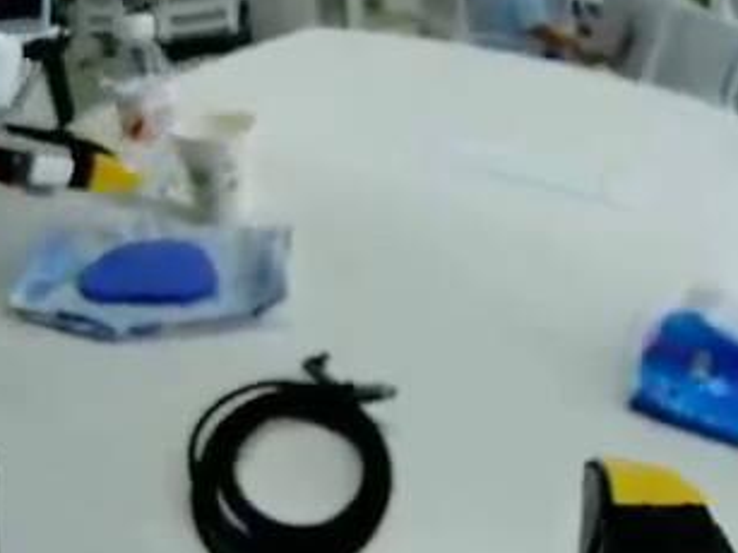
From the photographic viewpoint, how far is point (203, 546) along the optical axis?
211 millimetres

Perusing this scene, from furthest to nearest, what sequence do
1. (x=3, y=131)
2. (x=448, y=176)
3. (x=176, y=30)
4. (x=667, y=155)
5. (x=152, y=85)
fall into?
(x=176, y=30)
(x=667, y=155)
(x=448, y=176)
(x=152, y=85)
(x=3, y=131)

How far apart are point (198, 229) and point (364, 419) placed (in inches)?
9.51

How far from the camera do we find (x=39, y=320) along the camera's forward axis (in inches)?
12.53

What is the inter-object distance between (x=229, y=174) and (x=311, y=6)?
11.576ft

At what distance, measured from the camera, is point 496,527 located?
0.752 ft

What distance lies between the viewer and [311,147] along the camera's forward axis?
0.561 metres

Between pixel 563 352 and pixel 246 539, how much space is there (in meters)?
0.230

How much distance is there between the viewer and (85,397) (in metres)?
0.271

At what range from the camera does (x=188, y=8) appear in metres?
2.775

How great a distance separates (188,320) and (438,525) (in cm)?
20.8

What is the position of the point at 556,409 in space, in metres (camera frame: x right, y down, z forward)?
(0.115, 0.081, 0.288)

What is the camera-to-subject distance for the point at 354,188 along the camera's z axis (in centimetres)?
48.8

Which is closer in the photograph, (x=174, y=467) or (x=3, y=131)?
(x=174, y=467)

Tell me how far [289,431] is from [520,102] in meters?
0.635

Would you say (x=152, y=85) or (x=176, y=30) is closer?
(x=152, y=85)

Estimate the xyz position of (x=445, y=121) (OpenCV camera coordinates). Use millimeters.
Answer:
(105, -199, 641)

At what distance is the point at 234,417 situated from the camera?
263mm

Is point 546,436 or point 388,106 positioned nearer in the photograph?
point 546,436

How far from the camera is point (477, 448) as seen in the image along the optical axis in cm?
26.8

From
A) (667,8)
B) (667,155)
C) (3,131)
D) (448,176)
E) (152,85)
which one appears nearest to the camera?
(3,131)

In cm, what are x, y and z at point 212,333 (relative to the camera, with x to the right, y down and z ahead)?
(-10.3, 3.9, 32.6)

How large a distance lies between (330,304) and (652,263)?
0.291m
